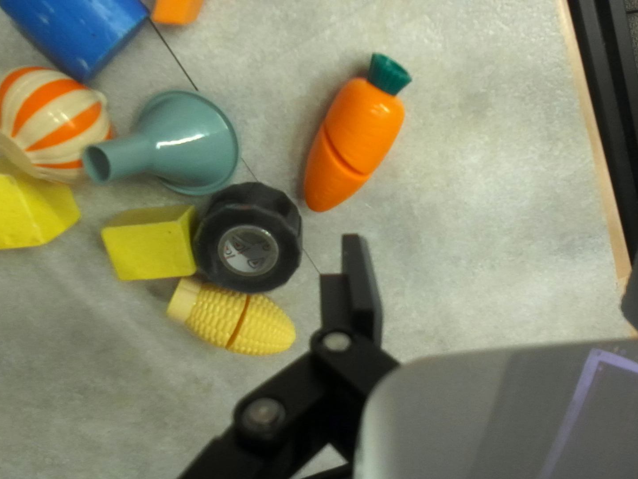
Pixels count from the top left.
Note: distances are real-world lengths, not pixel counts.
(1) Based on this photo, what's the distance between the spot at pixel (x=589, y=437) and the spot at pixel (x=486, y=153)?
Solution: About 21 cm
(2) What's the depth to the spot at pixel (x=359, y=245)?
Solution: About 14 cm
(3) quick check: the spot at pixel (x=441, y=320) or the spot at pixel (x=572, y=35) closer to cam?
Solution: The spot at pixel (x=572, y=35)
